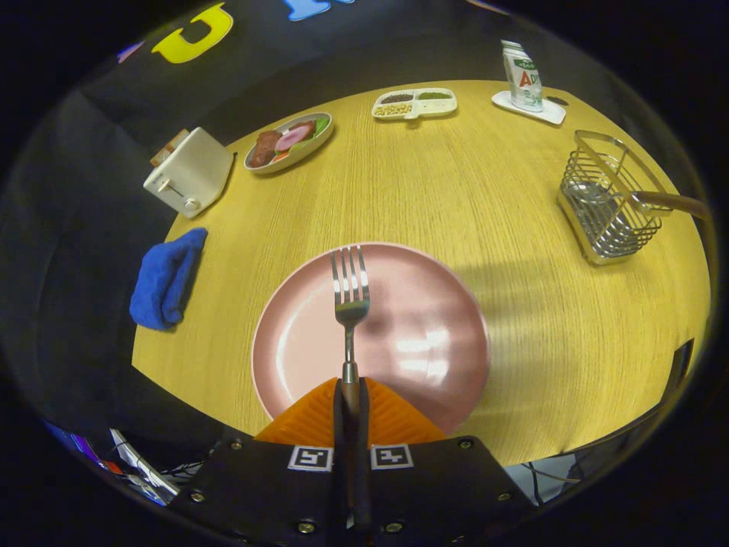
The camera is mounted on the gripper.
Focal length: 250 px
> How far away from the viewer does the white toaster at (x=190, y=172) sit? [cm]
In this image, the depth of the white toaster at (x=190, y=172) is roughly 32.5 cm.
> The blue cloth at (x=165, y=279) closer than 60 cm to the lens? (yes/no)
yes
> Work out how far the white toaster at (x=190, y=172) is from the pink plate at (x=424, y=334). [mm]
The real-world distance between the white toaster at (x=190, y=172) and the pink plate at (x=424, y=334) is approximately 461 mm.
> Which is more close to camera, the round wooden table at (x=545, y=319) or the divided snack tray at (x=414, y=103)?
In the depth comparison of the round wooden table at (x=545, y=319) and the divided snack tray at (x=414, y=103), the closer one is the round wooden table.
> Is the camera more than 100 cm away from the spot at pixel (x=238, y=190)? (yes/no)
no
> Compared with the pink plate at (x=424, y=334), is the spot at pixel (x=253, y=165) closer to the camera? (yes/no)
no
